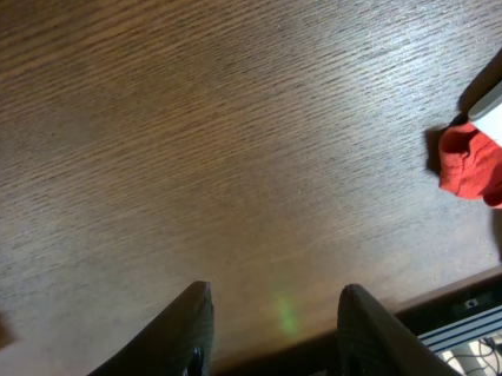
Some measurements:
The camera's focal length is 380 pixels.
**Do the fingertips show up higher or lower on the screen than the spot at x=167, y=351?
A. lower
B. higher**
B

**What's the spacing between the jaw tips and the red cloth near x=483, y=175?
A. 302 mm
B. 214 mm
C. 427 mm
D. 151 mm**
D

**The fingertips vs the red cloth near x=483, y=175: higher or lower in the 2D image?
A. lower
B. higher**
A

